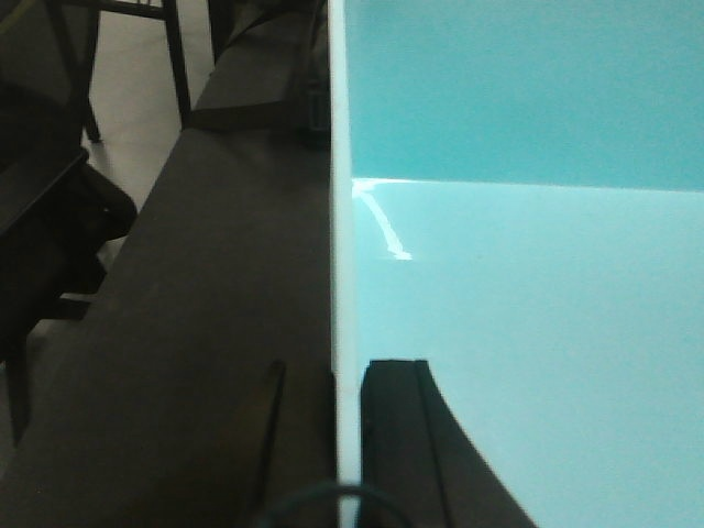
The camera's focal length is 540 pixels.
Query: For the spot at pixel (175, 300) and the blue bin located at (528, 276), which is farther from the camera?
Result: spot at pixel (175, 300)
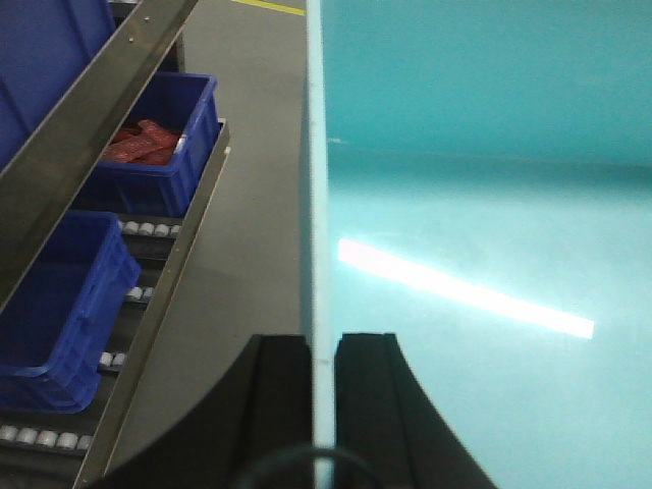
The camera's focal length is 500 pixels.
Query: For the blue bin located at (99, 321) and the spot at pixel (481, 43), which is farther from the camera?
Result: blue bin located at (99, 321)
